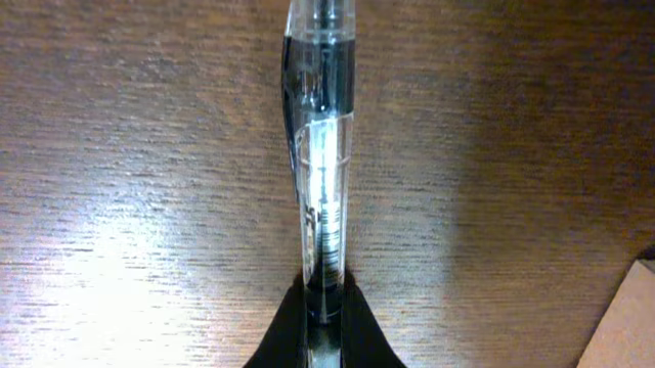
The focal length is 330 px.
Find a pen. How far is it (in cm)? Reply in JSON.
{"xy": [319, 35], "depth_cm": 6.2}
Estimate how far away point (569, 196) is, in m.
0.09
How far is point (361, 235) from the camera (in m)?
0.09
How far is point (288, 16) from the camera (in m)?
0.07
